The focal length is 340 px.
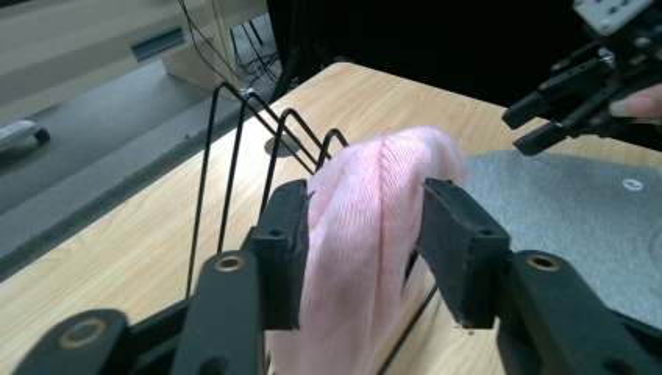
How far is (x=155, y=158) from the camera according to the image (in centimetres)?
135.2

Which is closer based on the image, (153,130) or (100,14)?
(100,14)

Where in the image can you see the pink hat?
[375,227]

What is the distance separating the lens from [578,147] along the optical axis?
0.42 meters

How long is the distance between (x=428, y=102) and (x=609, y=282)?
31.9 cm

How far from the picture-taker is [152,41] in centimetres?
123.7

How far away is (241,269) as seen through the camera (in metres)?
0.07

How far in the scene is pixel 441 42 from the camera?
1.23m

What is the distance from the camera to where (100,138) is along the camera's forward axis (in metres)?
1.46

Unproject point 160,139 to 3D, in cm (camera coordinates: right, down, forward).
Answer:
(-73.1, -20.4, 143.9)

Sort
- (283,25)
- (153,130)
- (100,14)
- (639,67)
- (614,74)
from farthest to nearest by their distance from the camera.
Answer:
(153,130) → (283,25) → (100,14) → (614,74) → (639,67)

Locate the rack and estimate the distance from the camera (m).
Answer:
(258, 149), 0.448 m

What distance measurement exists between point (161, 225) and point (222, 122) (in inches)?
49.00

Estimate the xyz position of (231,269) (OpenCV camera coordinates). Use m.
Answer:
(-0.020, 0.016, 0.068)

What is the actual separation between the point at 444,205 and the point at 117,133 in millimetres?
1709

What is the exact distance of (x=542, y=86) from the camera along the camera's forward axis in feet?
1.08

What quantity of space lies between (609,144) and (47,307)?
0.64m

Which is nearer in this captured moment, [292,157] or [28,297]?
[28,297]

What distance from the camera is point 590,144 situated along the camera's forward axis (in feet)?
1.39
